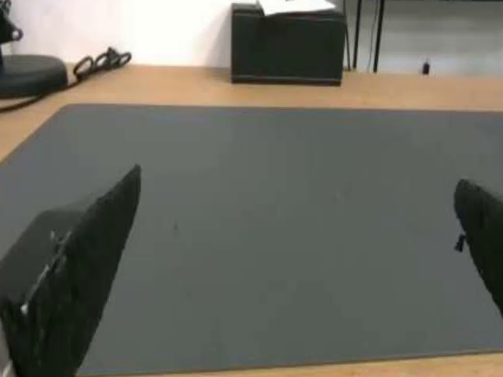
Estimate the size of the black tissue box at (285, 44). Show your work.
True size ≈ 19.5 cm
Opposite edges: (232, 43), (344, 46)
Size in the image = √((344 - 232)² + (46 - 43)²) = 112 px
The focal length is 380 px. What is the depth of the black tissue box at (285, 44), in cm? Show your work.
Distance = focal length · true size / size in the image = 380 · 19.5 / 112 = 66.2 cm
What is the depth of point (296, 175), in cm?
37.9
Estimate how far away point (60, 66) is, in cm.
58.2
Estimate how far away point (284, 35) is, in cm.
63.8
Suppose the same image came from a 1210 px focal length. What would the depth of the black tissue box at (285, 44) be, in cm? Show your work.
Distance = focal length · true size / size in the image = 1210 · 19.5 / 112 = 210.7 cm
